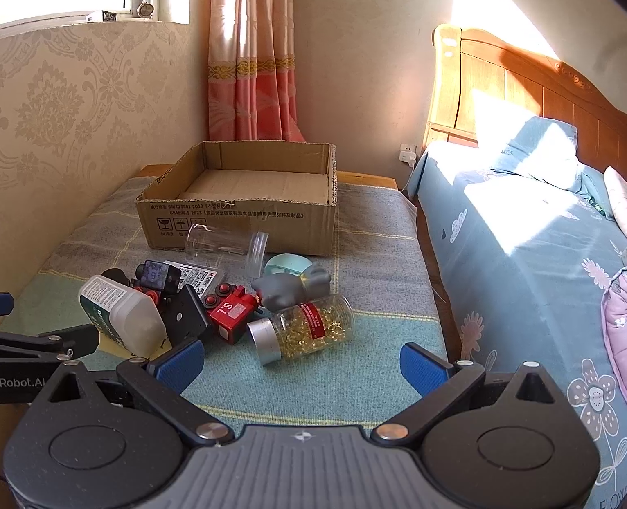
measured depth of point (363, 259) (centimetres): 39.3
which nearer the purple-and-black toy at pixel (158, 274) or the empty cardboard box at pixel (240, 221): purple-and-black toy
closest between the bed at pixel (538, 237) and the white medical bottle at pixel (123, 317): white medical bottle
